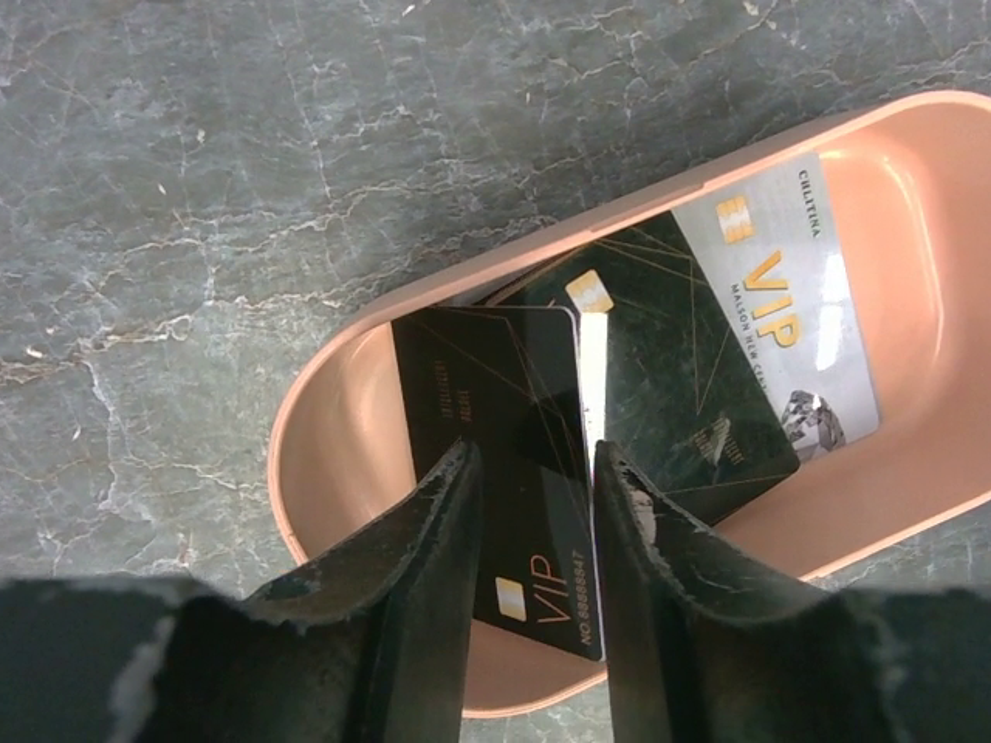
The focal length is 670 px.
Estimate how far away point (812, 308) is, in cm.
18.6
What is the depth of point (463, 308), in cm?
15.2
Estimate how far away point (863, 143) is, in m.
0.18
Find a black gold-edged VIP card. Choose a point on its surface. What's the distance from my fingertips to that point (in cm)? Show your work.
Where the fingertips would meet: pixel (534, 457), depth ≈ 14.9 cm
Black gold-edged VIP card: pixel (485, 356), depth ≈ 15.3 cm
Forward = object depth - fingertip depth = 15.3 - 14.9 = 0.4 cm
Right of the fingertips ≈ -1.1 cm
Down from the fingertips ≈ -2.2 cm
Straight-line distance = √(forward² + right² + down²) = √(0.4² + (-1.1)² + (-2.2)²) = 2.5 cm
